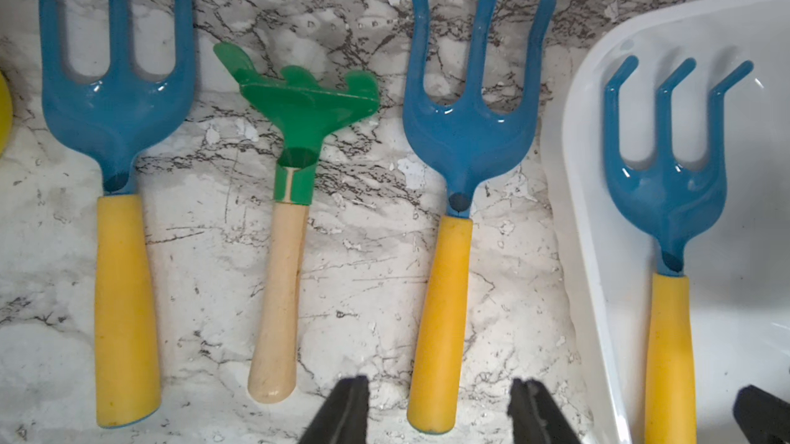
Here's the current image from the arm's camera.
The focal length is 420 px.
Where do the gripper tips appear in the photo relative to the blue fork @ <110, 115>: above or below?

Below

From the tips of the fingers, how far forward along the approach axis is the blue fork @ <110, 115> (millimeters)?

133 millimeters

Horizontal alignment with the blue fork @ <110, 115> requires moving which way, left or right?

Left

